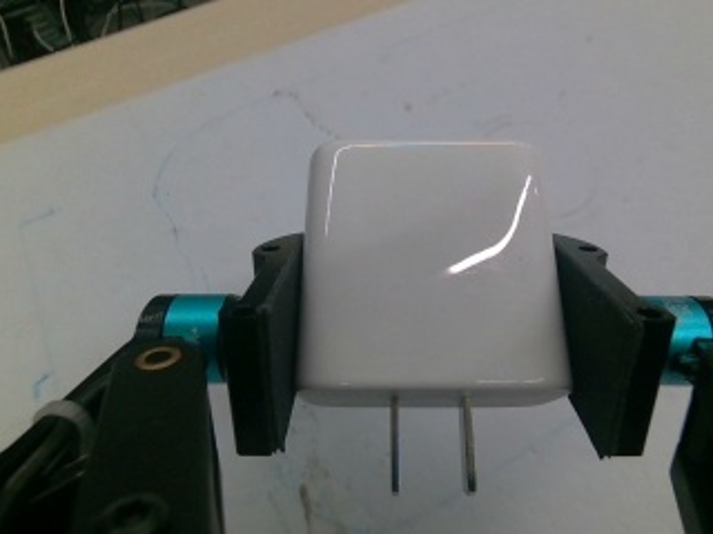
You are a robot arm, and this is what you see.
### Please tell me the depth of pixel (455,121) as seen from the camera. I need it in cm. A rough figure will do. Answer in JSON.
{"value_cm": 22}

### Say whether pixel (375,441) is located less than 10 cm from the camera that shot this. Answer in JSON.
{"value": false}

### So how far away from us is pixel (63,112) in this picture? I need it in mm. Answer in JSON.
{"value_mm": 235}

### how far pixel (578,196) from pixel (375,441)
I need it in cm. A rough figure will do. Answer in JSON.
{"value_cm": 13}

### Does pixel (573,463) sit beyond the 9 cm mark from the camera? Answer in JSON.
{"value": true}

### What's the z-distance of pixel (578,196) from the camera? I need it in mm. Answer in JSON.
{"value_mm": 195}

